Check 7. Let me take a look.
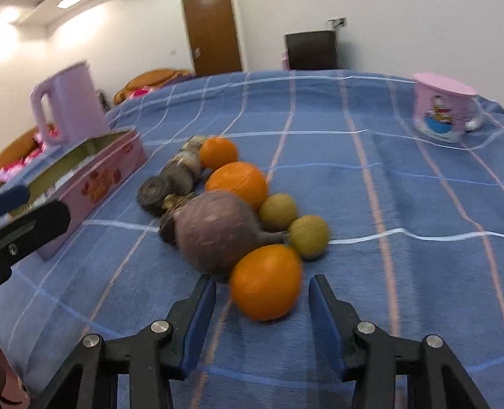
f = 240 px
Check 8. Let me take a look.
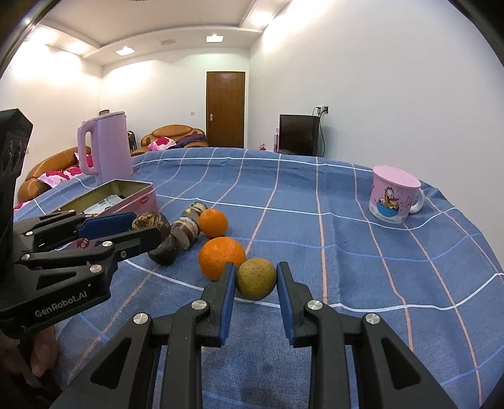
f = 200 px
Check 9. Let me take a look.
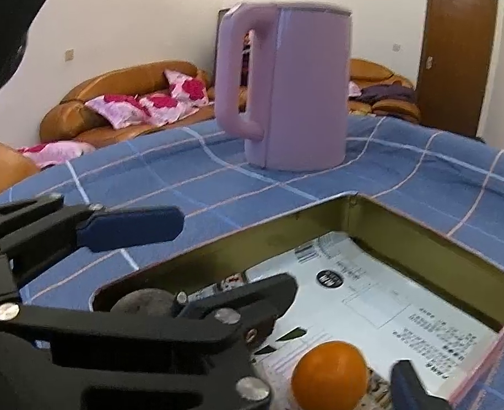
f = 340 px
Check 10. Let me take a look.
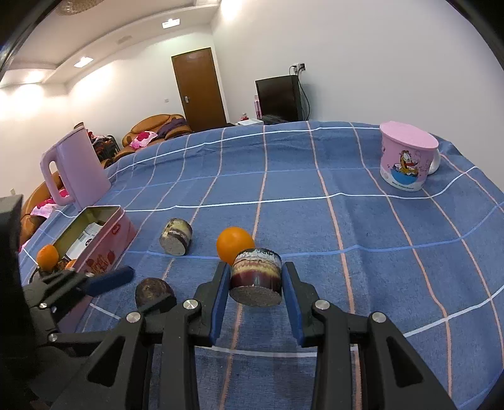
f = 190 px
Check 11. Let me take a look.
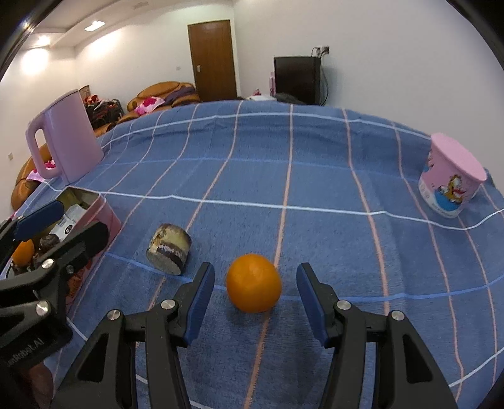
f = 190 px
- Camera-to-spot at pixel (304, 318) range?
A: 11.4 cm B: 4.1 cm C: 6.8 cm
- A
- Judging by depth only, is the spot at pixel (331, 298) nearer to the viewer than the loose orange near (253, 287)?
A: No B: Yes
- B
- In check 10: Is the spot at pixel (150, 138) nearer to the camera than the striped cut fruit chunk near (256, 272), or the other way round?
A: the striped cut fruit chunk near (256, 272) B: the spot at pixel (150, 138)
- A
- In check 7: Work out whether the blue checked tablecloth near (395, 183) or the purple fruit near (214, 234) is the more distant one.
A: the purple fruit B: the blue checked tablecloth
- B
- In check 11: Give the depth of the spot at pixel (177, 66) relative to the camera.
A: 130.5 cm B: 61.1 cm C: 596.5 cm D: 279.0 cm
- D
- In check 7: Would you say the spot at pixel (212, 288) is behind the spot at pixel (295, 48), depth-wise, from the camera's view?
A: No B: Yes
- A
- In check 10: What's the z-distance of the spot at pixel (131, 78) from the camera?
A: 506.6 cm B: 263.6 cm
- B
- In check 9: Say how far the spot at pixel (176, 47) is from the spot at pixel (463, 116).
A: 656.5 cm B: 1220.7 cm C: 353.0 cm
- C
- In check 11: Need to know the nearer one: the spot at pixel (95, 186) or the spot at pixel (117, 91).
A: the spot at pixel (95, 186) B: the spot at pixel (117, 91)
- A
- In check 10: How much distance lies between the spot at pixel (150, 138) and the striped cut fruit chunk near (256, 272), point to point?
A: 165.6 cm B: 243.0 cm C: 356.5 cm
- C
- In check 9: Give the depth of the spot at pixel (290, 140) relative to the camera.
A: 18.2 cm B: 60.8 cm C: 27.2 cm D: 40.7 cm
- D
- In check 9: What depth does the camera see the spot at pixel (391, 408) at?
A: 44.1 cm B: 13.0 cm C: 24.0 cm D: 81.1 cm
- B
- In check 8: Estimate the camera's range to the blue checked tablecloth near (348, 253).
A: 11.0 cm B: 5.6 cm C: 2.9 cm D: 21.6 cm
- D
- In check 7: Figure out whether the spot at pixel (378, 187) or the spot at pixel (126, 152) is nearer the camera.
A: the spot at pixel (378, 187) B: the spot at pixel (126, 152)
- A
